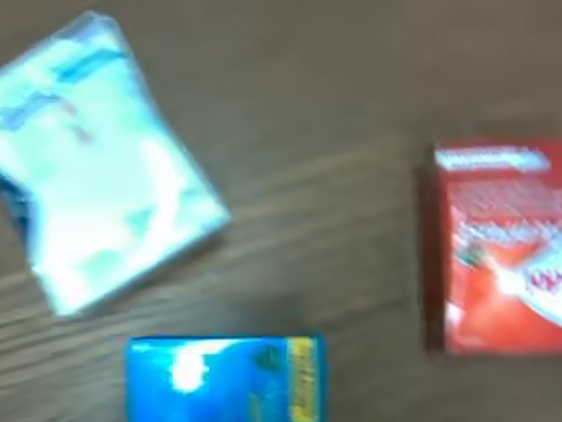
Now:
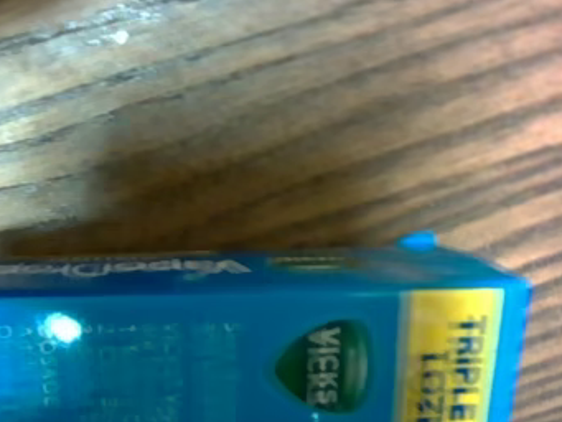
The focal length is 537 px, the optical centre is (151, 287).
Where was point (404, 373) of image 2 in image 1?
[288, 360]
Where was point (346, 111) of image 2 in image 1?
[281, 294]
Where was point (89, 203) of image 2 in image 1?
[199, 323]
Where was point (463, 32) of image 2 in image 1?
[315, 270]
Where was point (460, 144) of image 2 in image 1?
[320, 304]
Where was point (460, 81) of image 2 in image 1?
[317, 285]
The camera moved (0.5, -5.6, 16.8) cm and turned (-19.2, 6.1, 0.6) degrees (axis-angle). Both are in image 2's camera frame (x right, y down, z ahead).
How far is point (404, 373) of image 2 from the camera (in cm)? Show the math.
Same point in image 1: (288, 360)
Lens distortion: small
Corrected for the turn = (288, 360) rotated by (19.2, -6.1, -0.6) degrees = (229, 177)
Disparity in y = 177 - 373 = -196 px
Pixels from centre = 177 - 287 = -110 px
Depth = (focal length * move down - pixels from centre * move ahead) / disparity = (537 * (-5.6) - (-110) * 16.8) / (-196) = (-3007.2 - (-1848)) / (-196) = -1159.2 / (-196) = 5.9 cm
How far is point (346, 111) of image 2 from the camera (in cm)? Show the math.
Same point in image 1: (281, 294)
Lens distortion: small
Corrected for the turn = (281, 294) rotated by (19.2, -6.1, -0.6) degrees = (226, 108)
Disparity in x = 226 - 346 = -120 px
Pixels from centre = 226 - 151 = 75 px
Depth = (focal length * move right - pixels from centre * move ahead) / disparity = (537 * 0.5 - 75 * 16.8) / (-120) = (268.5 - 1260) / (-120) = -991.5 / (-120) = 8.3 cm
